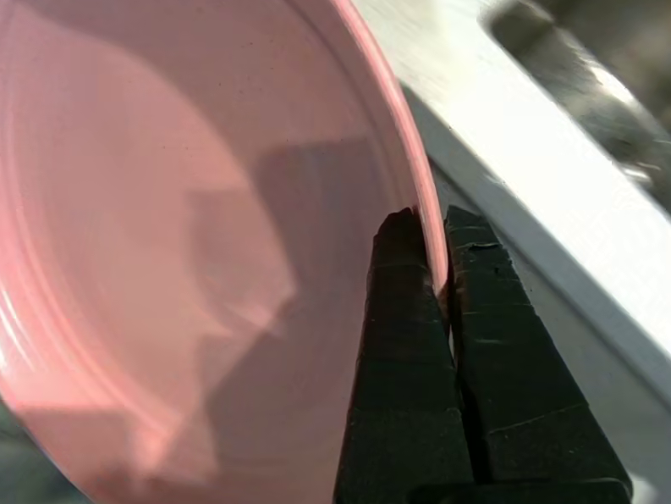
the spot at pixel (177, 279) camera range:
21.0 cm
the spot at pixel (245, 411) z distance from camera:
19.6 cm
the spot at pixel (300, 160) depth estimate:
17.1 cm
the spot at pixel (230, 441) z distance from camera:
19.7 cm
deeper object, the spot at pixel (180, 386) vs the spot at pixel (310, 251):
The spot at pixel (180, 386)
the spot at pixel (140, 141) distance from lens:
20.1 cm
